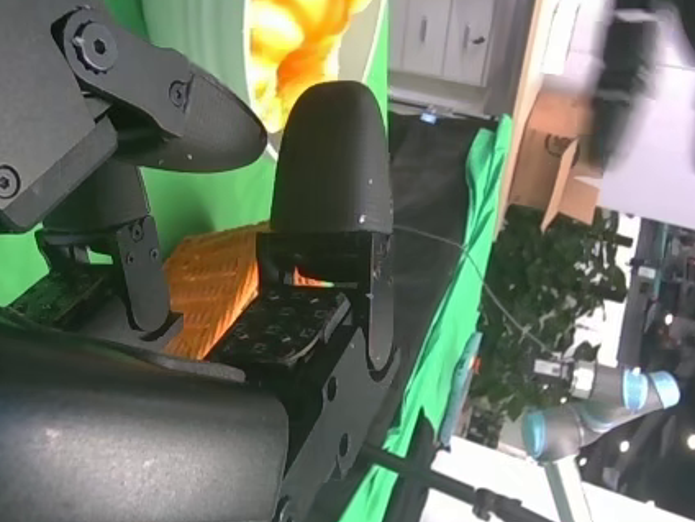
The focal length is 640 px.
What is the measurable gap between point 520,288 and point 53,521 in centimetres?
468.1

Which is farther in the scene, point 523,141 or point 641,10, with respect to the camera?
point 523,141

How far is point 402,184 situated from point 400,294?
9.98 inches

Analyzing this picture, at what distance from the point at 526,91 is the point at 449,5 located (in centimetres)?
39.9

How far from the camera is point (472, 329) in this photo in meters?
1.833

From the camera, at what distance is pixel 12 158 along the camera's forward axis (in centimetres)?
10.2

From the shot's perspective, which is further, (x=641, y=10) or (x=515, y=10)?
(x=515, y=10)

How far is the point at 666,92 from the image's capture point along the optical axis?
2466 millimetres

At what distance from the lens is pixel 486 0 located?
2180mm

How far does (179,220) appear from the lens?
1.433ft

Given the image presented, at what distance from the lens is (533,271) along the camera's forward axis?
4.587 meters

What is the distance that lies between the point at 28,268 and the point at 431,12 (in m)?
2.197

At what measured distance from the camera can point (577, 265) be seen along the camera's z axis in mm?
4603

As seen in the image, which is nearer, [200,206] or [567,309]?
[200,206]

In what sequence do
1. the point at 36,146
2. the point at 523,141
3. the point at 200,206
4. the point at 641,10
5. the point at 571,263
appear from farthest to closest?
the point at 571,263 > the point at 523,141 > the point at 200,206 > the point at 641,10 > the point at 36,146

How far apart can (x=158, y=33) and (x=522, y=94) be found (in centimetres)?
202.0

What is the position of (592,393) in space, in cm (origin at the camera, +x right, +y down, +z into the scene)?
(48.1, 26.0, 129.7)

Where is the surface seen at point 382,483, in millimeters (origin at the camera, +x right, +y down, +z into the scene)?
(55, 357, 1035)

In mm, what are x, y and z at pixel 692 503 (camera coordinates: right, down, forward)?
(2721, 1916, 5248)

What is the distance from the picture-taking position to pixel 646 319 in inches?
218.47

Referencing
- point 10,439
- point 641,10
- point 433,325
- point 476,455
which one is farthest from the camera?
point 476,455

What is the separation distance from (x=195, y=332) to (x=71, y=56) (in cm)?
25.8

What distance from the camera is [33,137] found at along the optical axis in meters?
0.105
